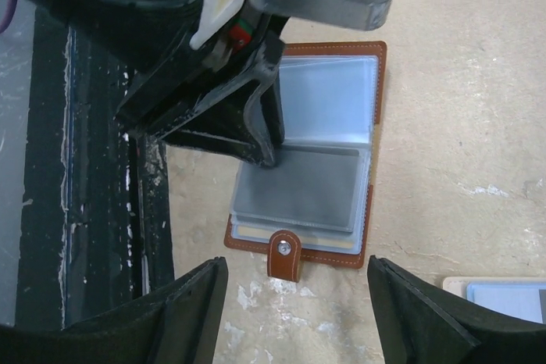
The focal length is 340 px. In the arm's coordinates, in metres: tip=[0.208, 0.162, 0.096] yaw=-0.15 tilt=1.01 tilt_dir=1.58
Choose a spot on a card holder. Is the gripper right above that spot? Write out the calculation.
Card holder: at (301, 201)
Where the gripper would land: (329, 252)
Gap right in the image ≈ -0.017 m
Gap up in the image ≈ 0.035 m
Image right, in the arm's axes = (cos(yaw), sin(yaw)) = (cos(-0.15), sin(-0.15)) = (0.989, -0.149)
Image up, in the arm's axes = (-sin(yaw), cos(yaw)) = (0.149, 0.989)
Move = gap right × image right + gap up × image up = -0.017 × (0.989, -0.149) + 0.035 × (0.149, 0.989) = (-0.012, 0.037) m
Goal = tip + move = (0.208, 0.162) + (-0.012, 0.037) = (0.196, 0.199) m
Length of the move = √((-0.012)² + 0.037²) = 0.039 m
Lined up (within 0.02 m)? 0.039 ≥ 0.02, so no
